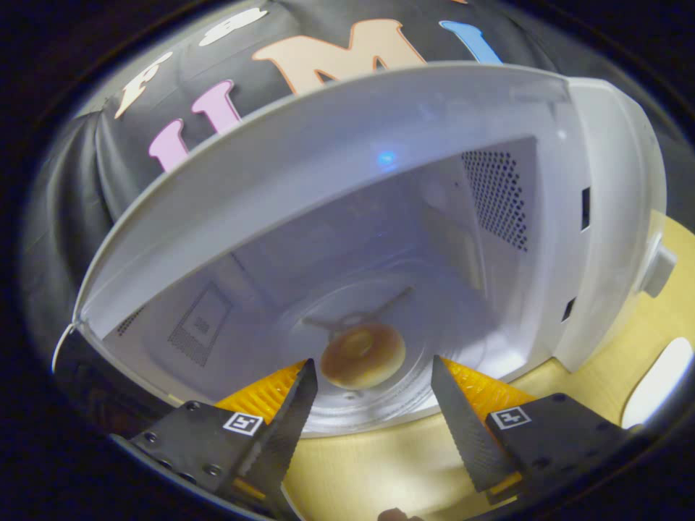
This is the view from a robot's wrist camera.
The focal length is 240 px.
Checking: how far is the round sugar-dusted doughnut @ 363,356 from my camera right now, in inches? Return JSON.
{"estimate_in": 7.3}

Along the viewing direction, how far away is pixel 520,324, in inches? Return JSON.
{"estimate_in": 4.9}

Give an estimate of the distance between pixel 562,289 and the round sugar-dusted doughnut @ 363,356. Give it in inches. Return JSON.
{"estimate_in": 6.5}

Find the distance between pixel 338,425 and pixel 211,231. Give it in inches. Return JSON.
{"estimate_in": 7.6}

